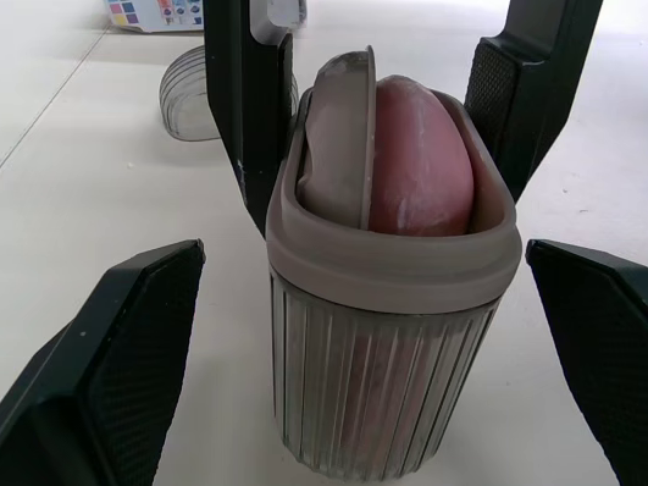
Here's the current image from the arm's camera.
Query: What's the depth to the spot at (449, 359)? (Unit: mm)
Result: 84
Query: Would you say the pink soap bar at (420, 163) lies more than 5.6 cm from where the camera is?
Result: Yep
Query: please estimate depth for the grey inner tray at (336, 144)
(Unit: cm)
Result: 8.1
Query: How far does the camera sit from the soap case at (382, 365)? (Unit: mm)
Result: 81
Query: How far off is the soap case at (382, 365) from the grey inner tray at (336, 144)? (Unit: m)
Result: 0.038
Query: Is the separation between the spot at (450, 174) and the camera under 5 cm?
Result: Nope
